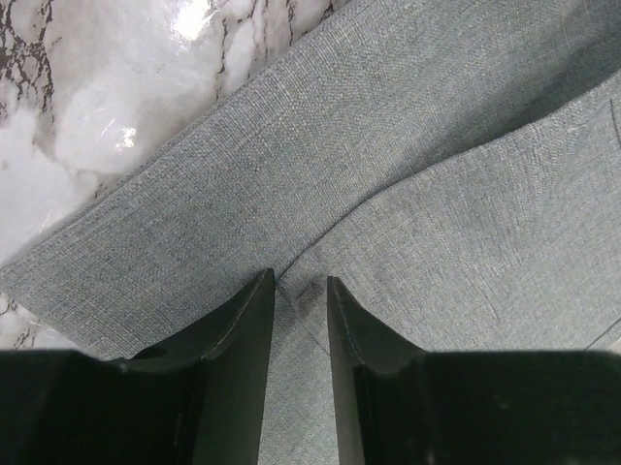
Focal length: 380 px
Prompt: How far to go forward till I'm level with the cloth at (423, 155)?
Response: 4.7 cm

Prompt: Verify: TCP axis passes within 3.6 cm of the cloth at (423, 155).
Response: no

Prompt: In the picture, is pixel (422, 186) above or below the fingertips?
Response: above

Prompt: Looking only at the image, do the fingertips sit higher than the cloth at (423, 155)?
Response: no

